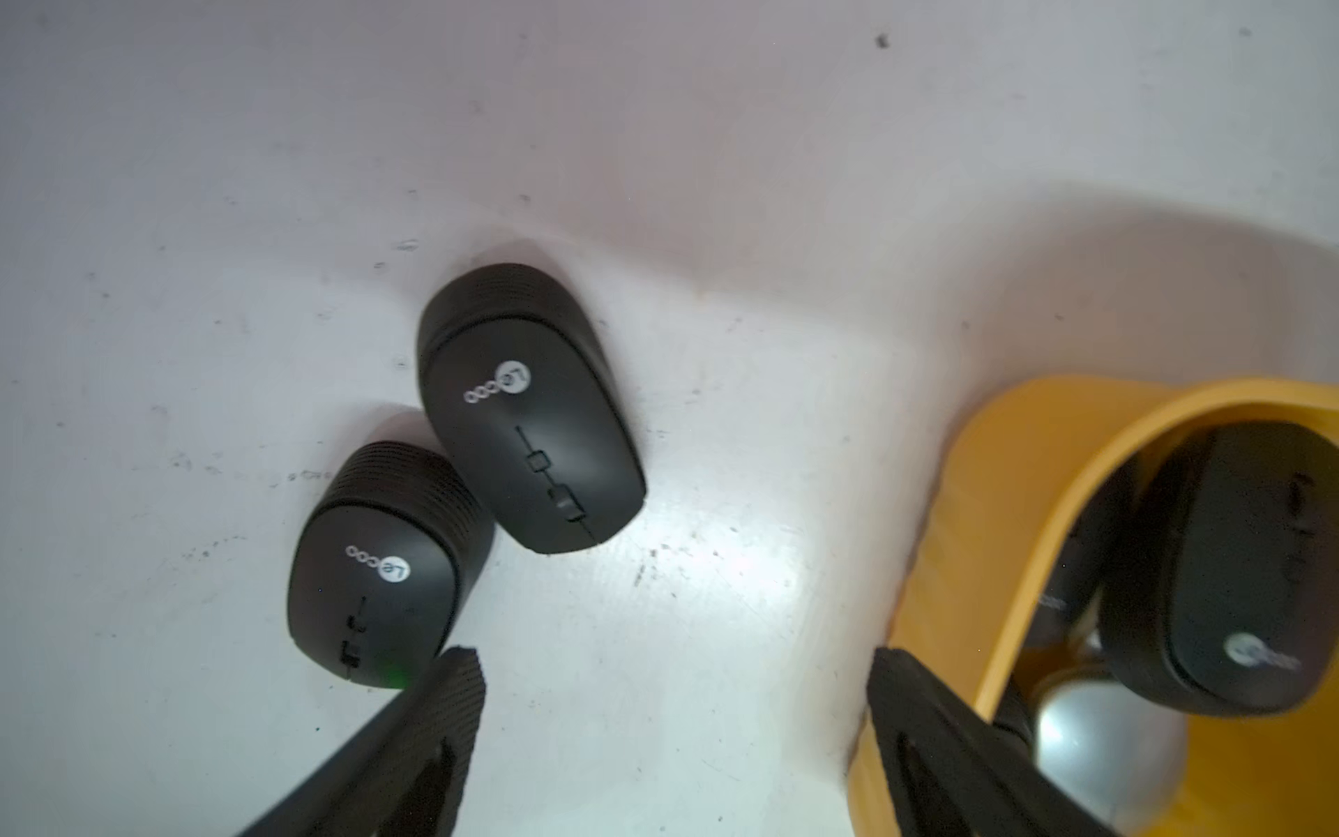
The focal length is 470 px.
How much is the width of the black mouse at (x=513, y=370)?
57 millimetres
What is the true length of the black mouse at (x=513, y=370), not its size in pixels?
97 millimetres
